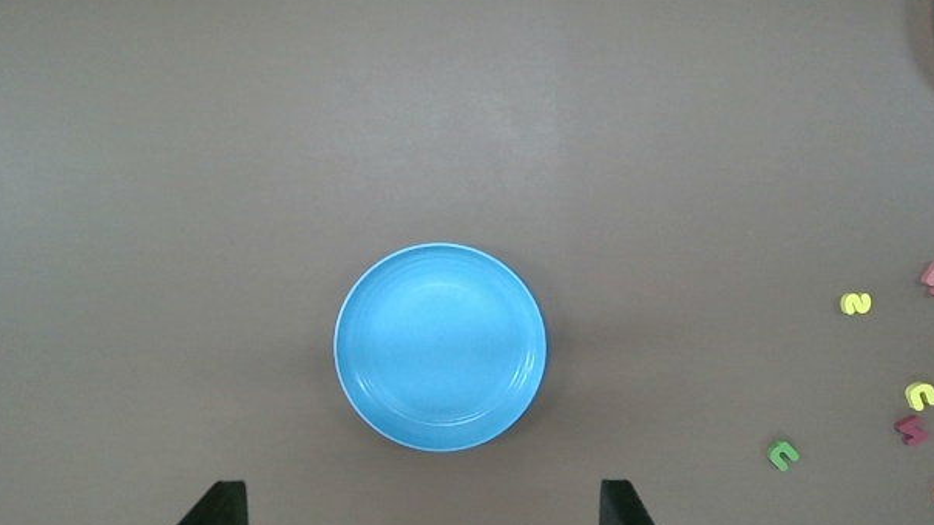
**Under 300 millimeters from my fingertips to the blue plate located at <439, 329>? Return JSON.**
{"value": false}

